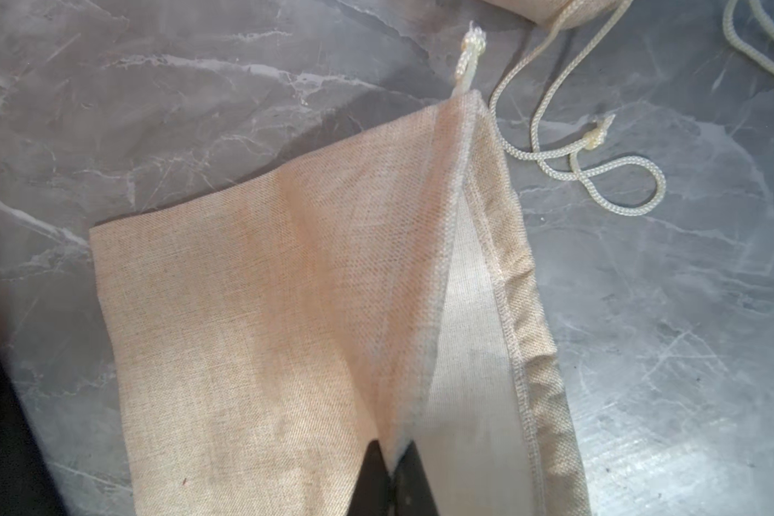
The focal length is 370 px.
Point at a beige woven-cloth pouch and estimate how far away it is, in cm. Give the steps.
Position in the image: (268, 357)
Endpoints: (123, 422), (549, 333)
Span in the image = √((549 − 123)² + (422 − 333)²) = 435 px
Actual span ≈ 24.2 cm
Distance from the camera = focal length × actual span / span in the image = 370 × 24.2 / 435 = 20.6 cm
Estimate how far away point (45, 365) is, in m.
0.23
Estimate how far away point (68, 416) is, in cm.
22.2
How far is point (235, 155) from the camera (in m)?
0.21
